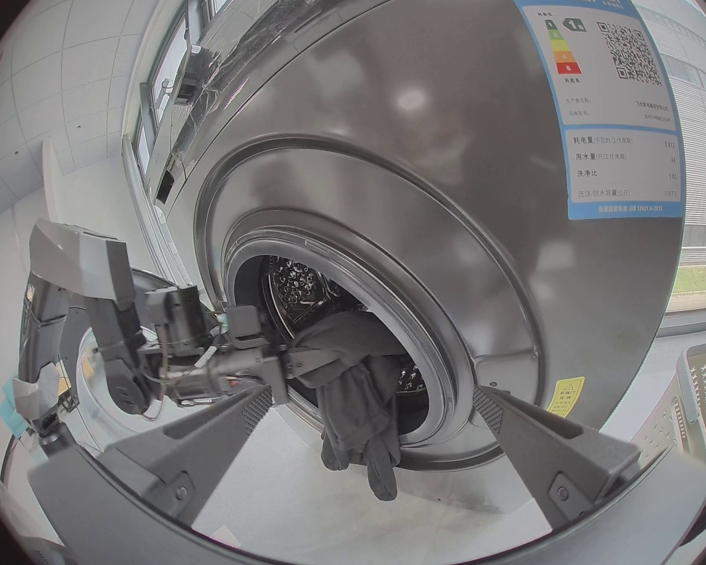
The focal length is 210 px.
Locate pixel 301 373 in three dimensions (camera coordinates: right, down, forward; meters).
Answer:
(-0.057, 0.100, 0.225)

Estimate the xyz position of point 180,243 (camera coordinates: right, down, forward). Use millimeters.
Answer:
(-294, -64, 309)

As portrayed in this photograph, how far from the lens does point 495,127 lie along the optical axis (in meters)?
0.062

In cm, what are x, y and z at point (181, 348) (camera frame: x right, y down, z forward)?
(-17.0, 6.6, 17.7)

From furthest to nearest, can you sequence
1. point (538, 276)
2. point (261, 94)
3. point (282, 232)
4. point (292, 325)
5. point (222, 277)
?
point (292, 325) → point (222, 277) → point (282, 232) → point (261, 94) → point (538, 276)

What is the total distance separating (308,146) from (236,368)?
0.199 metres

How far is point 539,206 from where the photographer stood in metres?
0.067

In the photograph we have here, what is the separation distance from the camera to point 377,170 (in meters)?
0.099

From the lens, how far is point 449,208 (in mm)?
89

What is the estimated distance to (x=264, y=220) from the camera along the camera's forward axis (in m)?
0.169

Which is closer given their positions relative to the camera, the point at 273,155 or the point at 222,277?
the point at 273,155

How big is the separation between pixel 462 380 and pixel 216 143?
0.272m

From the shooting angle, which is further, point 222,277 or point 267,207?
point 222,277

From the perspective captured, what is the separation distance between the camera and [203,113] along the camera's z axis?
13.0 cm

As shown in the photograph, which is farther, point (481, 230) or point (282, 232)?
point (282, 232)

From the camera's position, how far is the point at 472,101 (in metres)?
0.061

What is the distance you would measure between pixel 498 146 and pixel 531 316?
0.084m

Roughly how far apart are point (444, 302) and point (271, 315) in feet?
1.021

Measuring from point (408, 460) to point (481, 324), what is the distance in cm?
28.5

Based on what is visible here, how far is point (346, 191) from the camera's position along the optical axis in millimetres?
116

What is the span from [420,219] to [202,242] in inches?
11.27

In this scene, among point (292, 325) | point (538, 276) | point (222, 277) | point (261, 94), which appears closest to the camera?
point (538, 276)

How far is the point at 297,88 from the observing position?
91 mm
